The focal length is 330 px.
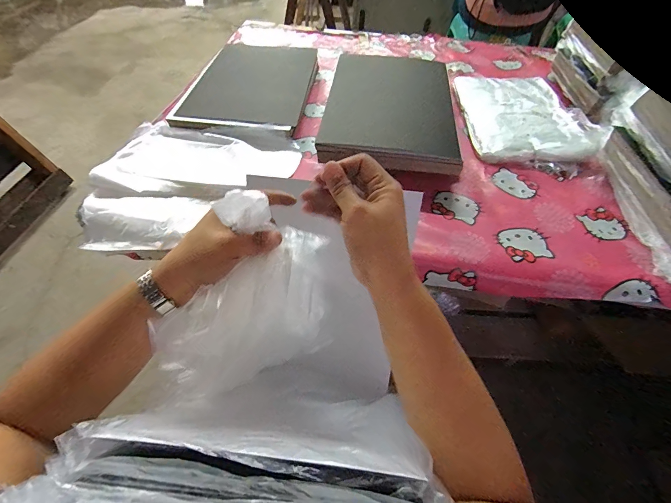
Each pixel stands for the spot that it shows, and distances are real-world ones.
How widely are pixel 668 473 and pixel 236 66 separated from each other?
4.440 ft

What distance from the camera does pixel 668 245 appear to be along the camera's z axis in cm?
49.2

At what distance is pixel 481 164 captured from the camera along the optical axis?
64.6 cm

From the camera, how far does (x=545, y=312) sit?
1018 millimetres

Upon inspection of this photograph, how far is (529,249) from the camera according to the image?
0.52 m

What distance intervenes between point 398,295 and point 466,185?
413mm

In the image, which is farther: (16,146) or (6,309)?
(16,146)

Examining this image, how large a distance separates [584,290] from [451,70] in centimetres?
67.6

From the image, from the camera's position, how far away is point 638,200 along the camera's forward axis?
0.56 meters

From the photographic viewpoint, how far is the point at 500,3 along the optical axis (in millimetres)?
1292

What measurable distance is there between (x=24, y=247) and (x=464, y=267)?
1.71 metres

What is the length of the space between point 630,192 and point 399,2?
5.607ft

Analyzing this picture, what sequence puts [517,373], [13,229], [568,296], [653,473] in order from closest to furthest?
[568,296] → [653,473] → [517,373] → [13,229]

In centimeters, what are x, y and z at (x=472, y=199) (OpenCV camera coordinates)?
(24.8, -9.4, 59.7)

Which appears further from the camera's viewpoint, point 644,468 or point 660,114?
point 644,468

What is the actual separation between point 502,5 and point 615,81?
90.8 cm

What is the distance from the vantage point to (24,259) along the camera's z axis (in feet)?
4.32

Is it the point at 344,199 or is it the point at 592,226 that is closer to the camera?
the point at 344,199

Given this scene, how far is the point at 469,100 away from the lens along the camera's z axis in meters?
0.76

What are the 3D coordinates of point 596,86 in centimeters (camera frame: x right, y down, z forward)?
(53.8, -34.1, 68.3)

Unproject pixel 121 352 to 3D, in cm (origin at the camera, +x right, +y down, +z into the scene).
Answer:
(-21.1, 10.0, 32.6)

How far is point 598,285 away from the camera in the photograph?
484mm

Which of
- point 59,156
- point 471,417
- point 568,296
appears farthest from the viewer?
point 59,156
